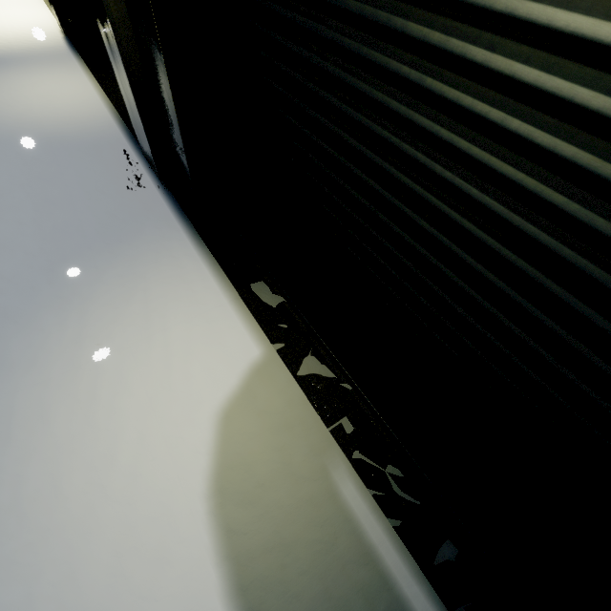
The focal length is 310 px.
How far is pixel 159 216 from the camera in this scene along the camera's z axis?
14.2ft

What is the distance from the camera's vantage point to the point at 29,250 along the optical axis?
12.2ft

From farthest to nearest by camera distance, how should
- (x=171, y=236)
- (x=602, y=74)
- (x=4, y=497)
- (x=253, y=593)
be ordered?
(x=171, y=236), (x=4, y=497), (x=253, y=593), (x=602, y=74)

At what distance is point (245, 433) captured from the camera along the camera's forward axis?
106 inches

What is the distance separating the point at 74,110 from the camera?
5.98 m

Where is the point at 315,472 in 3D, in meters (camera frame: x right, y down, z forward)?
(0.08, 1.39, 2.56)

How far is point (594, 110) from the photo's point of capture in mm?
913

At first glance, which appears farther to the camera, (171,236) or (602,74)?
(171,236)

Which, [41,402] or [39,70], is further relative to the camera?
[39,70]

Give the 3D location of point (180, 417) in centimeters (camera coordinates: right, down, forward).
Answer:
(-112, 100, 273)

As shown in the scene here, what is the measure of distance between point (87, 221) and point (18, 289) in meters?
1.23

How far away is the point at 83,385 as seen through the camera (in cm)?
282

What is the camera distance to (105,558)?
83.8 inches

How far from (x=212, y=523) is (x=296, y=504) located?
2.11 feet

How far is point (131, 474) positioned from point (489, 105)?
3231 millimetres

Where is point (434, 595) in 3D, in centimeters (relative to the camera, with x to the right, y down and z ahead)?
(92, 205, 216)

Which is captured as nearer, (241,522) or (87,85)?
(241,522)

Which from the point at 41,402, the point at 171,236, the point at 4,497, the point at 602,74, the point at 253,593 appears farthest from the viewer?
the point at 171,236

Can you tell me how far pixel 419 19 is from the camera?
1216 millimetres

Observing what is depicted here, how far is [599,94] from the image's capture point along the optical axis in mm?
893

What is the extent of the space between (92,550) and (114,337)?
1.77m

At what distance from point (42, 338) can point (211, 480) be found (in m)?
2.26

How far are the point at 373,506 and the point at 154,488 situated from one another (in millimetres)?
1747
